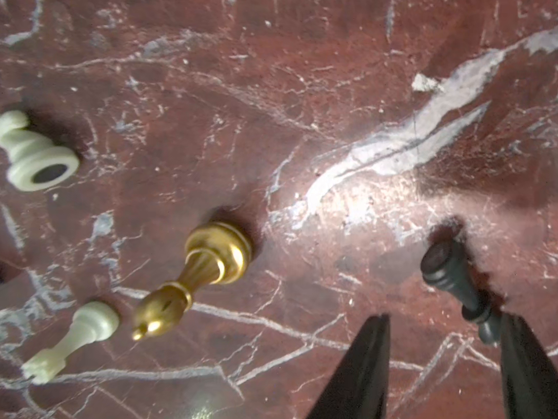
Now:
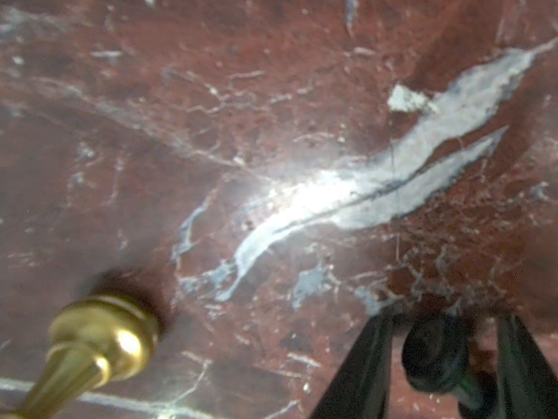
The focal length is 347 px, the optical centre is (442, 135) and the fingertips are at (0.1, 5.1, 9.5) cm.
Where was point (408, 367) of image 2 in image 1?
[424, 271]
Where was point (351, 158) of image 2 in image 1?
[387, 123]
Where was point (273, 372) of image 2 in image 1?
[328, 288]
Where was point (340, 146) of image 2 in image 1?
[380, 115]
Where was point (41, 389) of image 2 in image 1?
[187, 274]
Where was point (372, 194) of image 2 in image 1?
[401, 149]
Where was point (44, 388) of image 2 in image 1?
[189, 274]
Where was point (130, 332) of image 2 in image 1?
[236, 247]
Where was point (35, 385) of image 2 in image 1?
[183, 272]
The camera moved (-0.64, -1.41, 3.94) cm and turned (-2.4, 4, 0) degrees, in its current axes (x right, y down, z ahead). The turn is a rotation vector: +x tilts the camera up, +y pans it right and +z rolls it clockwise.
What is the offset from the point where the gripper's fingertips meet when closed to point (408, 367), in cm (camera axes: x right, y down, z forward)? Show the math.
In image 1: (424, 271)
Lens distortion: small
With the camera's turn undone = (424, 271) rotated by (2.4, -4, 0) degrees = (400, 255)
Parallax in y = 255 - 367 = -112 px
Pixels from centre = 255 - 135 = 120 px
Depth = (focal length · move down - pixels from centre · move ahead) / parallax = (347 · (-1.41) - 120 · 3.94) / (-112) = (-489.27 - 472.8) / (-112) = -962.07 / (-112) = 8.6 cm
Right of the camera ≈ -0.8 cm
Down from the camera ≈ 5.4 cm
From the fingertips = (right, down, depth) - fingertips = (-0.8, 5.4, 8.6) - (0.1, 5.1, 9.5) = (-0.9, 0.3, -0.9) cm
Between the fingers? yes
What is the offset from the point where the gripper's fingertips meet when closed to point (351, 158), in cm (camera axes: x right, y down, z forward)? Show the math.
In image 1: (387, 123)
Lens distortion: small
With the camera's turn undone = (387, 123) rotated by (2.4, -4, 0) degrees = (362, 108)
Parallax in y = 108 - 158 = -50 px
Pixels from centre = 108 - 135 = -27 px
Depth = (focal length · move down - pixels from centre · move ahead) / parallax = (347 · (-1.41) - (-27) · 3.94) / (-50) = (-489.27 - (-106.38)) / (-50) = -382.89 / (-50) = 7.7 cm
Right of the camera = (x - centre x) · depth / focal length = (351 - 442) · 7.7 / 347 = -2.0 cm
Down from the camera = (y - centre y) · depth / focal length = (158 - 135) · 7.7 / 347 = 0.5 cm
From the fingertips = (right, down, depth) - fingertips = (-2.0, 0.5, 7.7) - (0.1, 5.1, 9.5) = (-2.1, -4.6, -1.8) cm
Between the fingers? no
